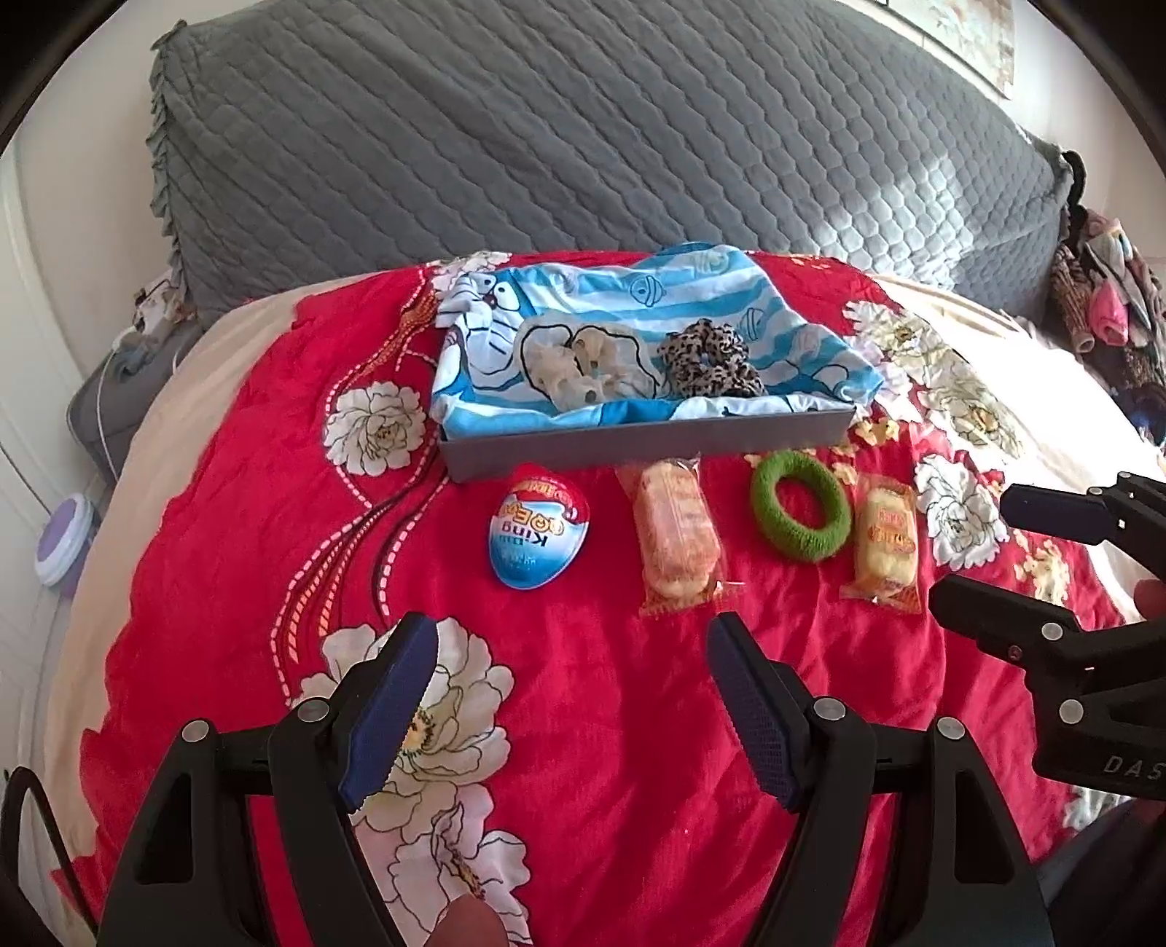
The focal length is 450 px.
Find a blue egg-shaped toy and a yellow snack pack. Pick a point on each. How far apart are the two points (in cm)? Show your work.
Blue egg-shaped toy: pixel (538, 537), depth ≈ 23.5 cm
Yellow snack pack: pixel (884, 543), depth ≈ 22.9 cm
Difference across the image ≈ 20.9 cm
Depth difference = 23.5 − 22.9 = 0.6 cm
Total distance = √(difference across the image² + depth difference²) = √(20.9² + 0.6²) = 20.9 cm
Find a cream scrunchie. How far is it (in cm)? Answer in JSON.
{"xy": [580, 361], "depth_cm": 33.1}
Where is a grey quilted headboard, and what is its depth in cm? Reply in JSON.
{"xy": [584, 132], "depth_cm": 47.7}
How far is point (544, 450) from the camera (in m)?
0.29
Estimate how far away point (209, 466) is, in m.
0.28
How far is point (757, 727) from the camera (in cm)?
7.9
